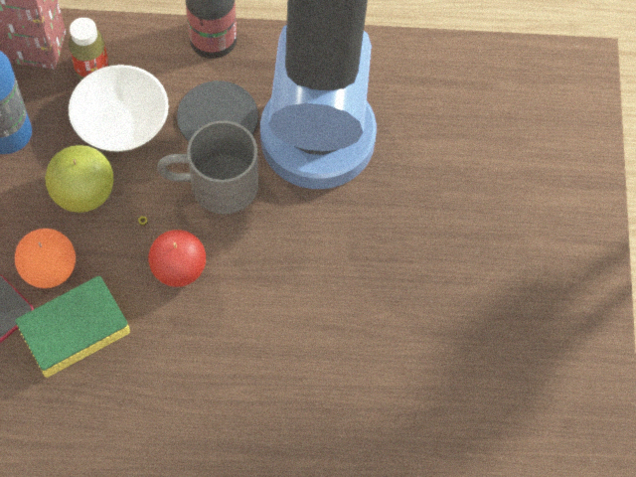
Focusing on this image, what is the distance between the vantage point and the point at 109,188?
1533mm

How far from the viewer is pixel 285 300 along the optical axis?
152.2cm

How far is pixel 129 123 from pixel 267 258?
24.2 cm

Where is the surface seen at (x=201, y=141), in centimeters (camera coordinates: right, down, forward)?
(-13.4, -11.1, 154.1)

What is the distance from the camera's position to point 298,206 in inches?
61.92

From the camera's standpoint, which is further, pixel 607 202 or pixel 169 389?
pixel 607 202

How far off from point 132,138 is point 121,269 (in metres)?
0.169

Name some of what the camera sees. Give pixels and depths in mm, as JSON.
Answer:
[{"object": "bottle", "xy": [86, 48], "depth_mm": 1572}, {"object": "mug", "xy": [219, 161], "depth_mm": 1590}]

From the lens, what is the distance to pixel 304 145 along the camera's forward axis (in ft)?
4.955

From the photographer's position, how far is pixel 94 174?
1.511 m

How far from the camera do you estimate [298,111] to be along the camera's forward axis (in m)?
1.444

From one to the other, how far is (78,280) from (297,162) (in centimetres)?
28.6

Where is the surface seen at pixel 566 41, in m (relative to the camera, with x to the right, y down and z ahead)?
(0.312, -0.247, 1.680)

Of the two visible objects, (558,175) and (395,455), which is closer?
(395,455)

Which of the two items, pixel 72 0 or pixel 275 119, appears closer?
pixel 275 119

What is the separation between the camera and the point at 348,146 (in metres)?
1.503

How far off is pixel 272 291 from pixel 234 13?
34.2 centimetres

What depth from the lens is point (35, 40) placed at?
1588 mm
